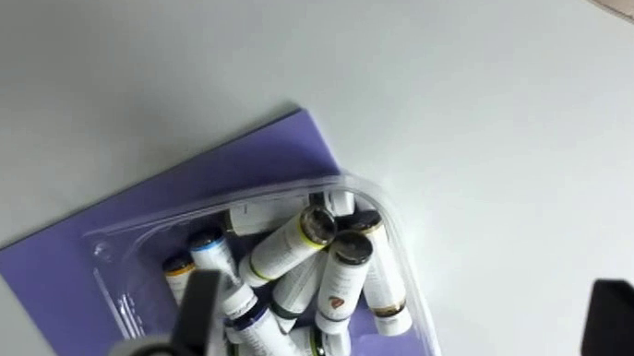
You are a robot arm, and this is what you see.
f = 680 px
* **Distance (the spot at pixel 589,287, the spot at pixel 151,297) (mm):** 282
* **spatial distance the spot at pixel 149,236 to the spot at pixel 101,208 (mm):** 37
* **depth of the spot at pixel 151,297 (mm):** 458
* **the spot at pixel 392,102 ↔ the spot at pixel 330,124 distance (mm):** 38
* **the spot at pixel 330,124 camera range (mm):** 401
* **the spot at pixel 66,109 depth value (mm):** 422
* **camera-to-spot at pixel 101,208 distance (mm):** 441
